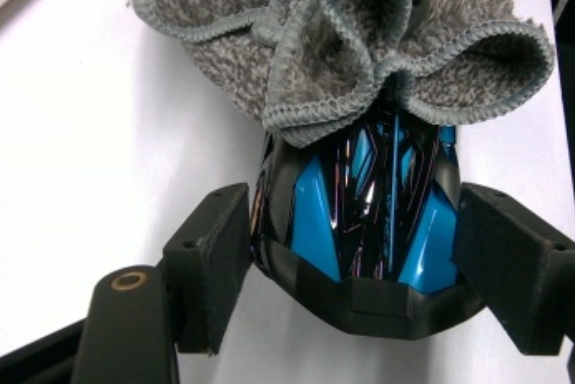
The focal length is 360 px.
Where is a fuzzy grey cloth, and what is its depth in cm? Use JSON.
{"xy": [301, 47], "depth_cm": 9.2}
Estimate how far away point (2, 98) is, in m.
0.161
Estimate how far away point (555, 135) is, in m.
0.152
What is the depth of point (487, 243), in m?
0.079
